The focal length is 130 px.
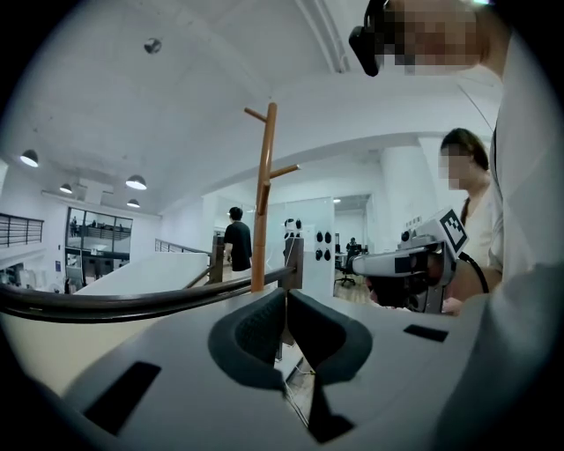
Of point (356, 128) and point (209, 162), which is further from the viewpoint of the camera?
point (209, 162)

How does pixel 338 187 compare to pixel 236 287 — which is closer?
pixel 236 287

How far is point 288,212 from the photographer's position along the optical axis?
3.624 meters

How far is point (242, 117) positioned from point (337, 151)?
2.000m

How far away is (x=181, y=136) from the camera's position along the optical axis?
8.007 feet

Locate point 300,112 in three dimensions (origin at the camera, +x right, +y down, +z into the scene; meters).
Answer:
(0.205, -1.414, 1.394)

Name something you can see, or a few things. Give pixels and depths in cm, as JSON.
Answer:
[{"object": "coat rack", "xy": [262, 194], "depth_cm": 28.9}]

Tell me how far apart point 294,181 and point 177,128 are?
3.275 m

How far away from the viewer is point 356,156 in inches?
105.39

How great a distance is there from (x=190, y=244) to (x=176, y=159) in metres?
2.605

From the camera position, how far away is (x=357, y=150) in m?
1.148

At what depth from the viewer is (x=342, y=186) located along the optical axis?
2955 mm

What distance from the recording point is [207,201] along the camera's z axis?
2.926m

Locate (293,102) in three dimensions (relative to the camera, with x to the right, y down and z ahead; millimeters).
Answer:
(139, -1684, 1471)

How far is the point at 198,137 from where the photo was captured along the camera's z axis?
2.629 metres

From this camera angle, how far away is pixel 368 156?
2.591 m

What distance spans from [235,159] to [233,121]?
3.596ft

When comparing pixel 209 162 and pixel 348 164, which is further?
pixel 348 164
